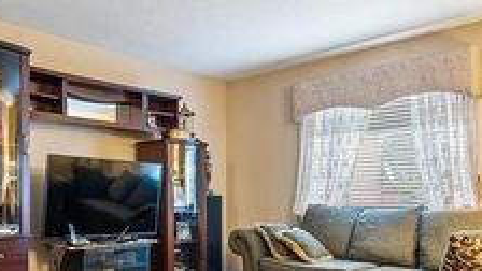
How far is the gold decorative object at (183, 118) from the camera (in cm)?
457.4
